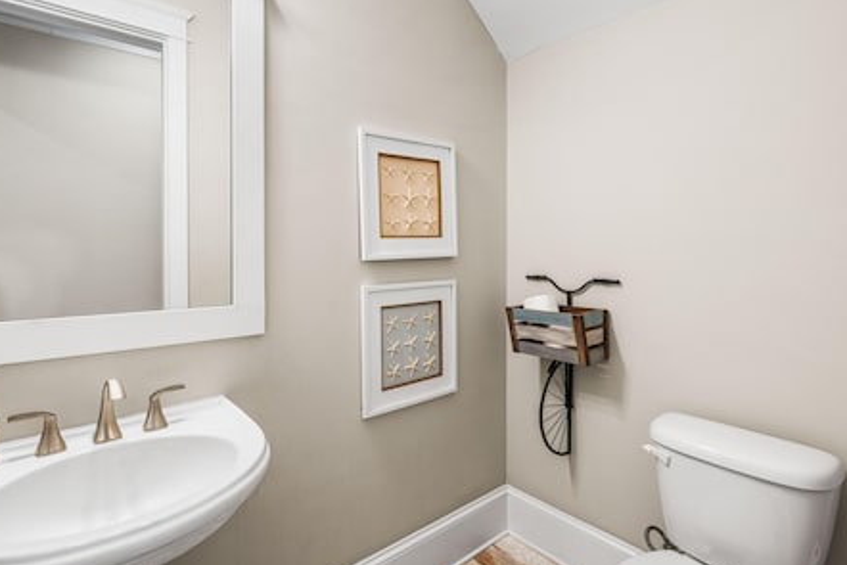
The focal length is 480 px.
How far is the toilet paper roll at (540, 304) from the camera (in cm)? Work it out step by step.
Endpoints: (523, 300), (559, 304)
Physical size ~ 12.7 cm
Apparent size = sqrt((559 - 523)**2 + (304 - 300)**2) = 36 px
Depth = focal length * physical size / apparent size = 480 * 12.7 / 36 = 169.3 cm
